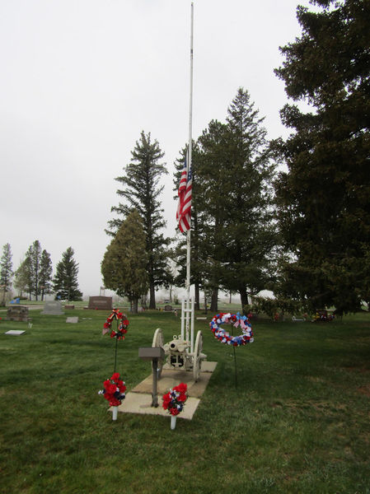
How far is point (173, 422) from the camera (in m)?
4.53
